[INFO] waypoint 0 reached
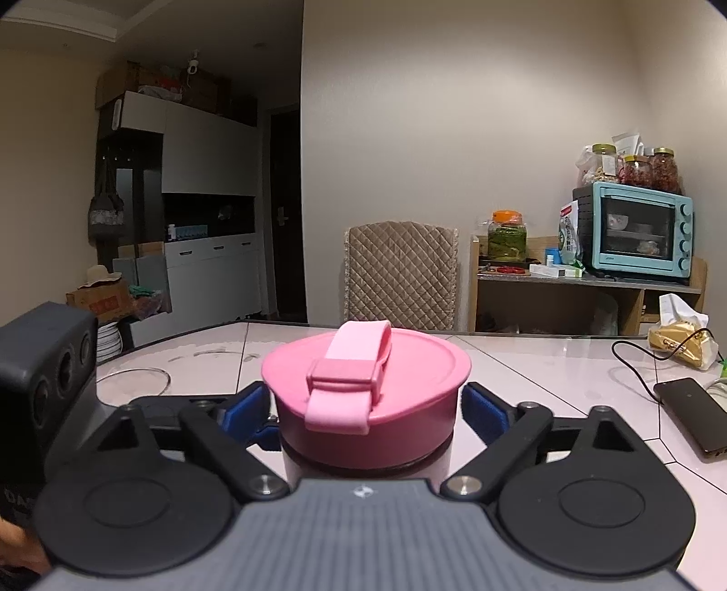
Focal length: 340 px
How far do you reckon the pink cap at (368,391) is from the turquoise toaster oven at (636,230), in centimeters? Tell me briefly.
Roughly 120 cm in a straight line.
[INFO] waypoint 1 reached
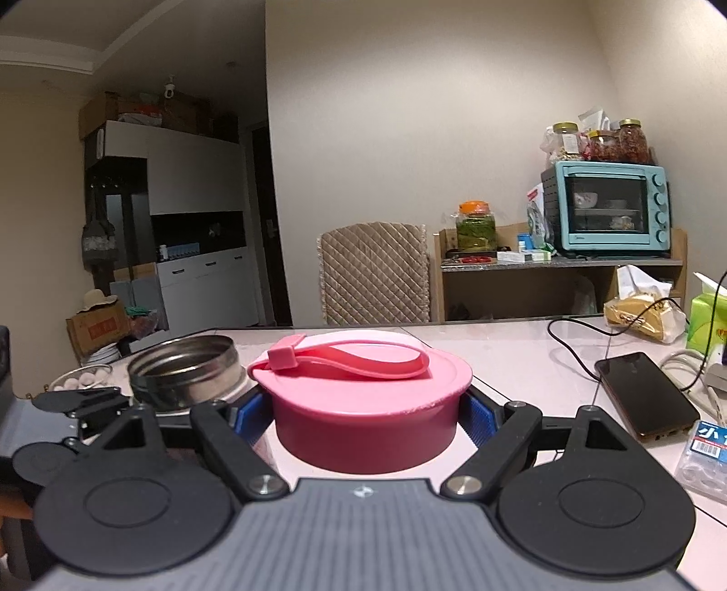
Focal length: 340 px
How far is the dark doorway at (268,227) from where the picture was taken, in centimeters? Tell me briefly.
Approximately 314 cm.
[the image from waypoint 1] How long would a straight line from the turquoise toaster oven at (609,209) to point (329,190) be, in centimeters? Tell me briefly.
Just about 111 cm.
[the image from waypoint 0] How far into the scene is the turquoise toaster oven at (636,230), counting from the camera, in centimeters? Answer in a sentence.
The depth is 84 cm.
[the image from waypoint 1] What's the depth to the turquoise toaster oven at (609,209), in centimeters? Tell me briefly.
86 cm.
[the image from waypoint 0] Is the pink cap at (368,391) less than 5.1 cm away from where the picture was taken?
no
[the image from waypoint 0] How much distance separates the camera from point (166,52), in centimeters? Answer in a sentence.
It's about 153 cm away.
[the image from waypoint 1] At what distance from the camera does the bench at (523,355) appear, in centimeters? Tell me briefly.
Somewhere near 42 cm.
